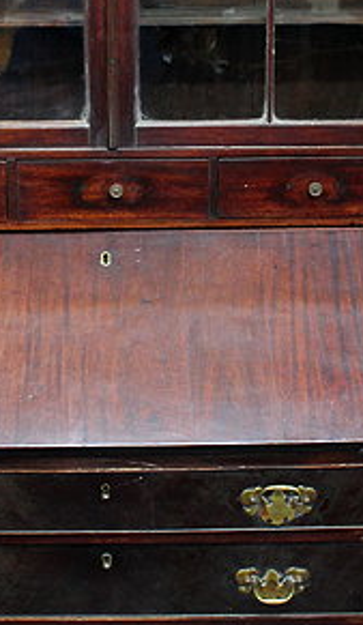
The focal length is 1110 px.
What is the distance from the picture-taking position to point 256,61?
1875 mm

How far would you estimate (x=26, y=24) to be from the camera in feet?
6.02

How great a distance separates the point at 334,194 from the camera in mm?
1909

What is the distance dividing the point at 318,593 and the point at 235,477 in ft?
0.83

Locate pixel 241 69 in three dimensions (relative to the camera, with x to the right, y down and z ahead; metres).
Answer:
(0.10, -0.42, 1.89)

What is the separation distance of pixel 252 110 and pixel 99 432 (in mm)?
606

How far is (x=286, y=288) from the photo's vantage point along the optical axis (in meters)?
1.89

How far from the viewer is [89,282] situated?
6.14 ft

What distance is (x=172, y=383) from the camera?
1801mm

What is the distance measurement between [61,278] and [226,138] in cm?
37

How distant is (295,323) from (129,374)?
11.4 inches

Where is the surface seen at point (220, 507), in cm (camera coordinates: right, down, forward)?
(6, 31, 180)

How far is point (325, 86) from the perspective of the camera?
191 cm

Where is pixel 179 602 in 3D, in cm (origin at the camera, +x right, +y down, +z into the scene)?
(0, 47, 186)

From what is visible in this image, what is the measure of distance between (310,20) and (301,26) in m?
0.02

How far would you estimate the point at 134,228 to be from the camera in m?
1.91

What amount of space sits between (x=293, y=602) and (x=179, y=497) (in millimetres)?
271

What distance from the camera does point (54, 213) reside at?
6.17 ft
